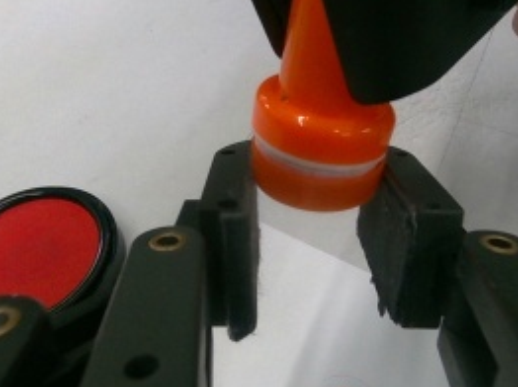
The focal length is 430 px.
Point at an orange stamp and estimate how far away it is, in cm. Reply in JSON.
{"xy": [317, 149], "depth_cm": 7.7}
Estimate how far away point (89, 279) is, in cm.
16.0
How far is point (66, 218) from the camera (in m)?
0.178
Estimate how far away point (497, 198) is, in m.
0.194
